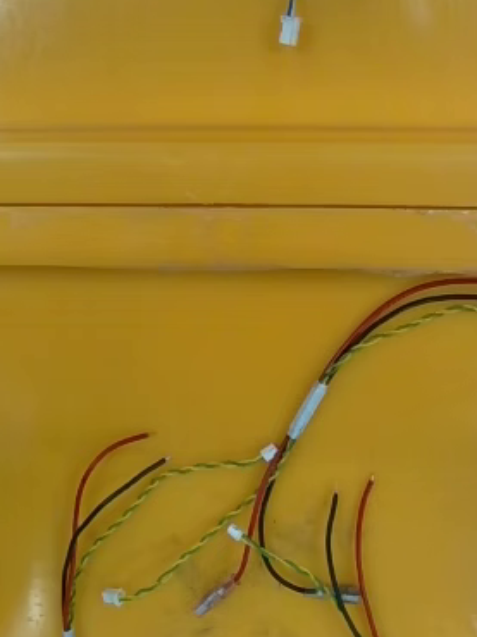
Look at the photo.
depth at the bin wall at (243, 204) (mm): 168
distance from the point at (216, 286) to the bin wall at (243, 204) (mm): 72
range to the point at (193, 11) (mm): 217
d(the point at (400, 210), the point at (35, 556)) (mm): 198
which nearer the point at (395, 200) or the point at (35, 556): point at (395, 200)
